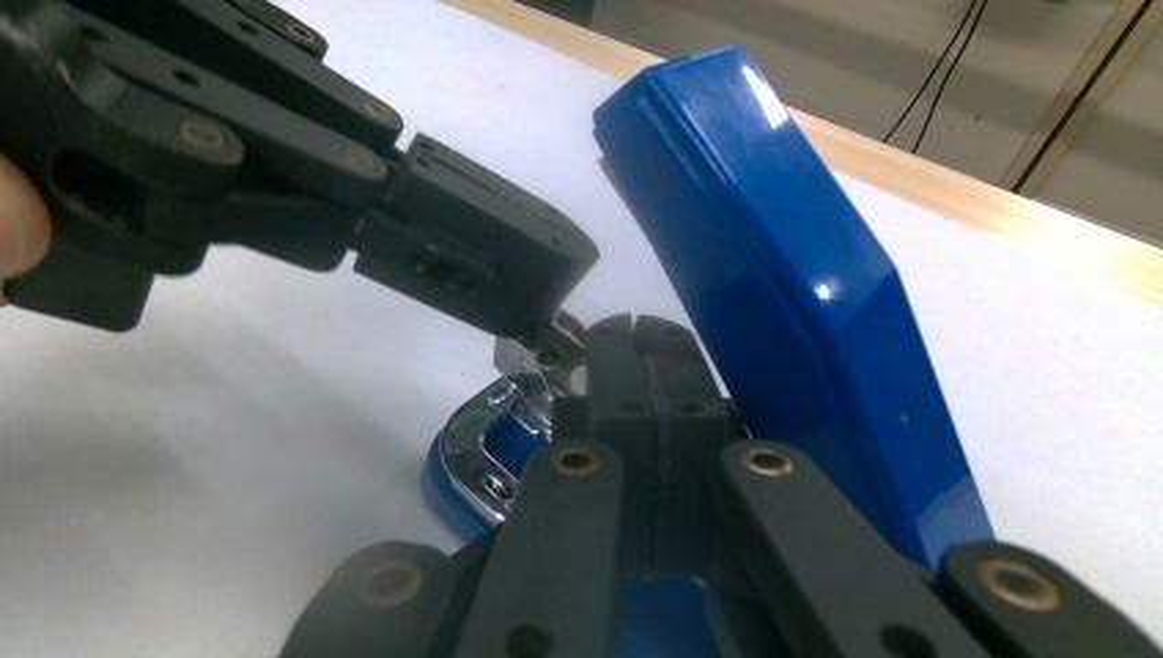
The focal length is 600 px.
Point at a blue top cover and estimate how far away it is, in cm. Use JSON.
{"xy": [777, 264], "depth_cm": 6.9}
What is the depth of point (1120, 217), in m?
1.094
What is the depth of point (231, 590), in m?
0.123
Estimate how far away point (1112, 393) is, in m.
0.186
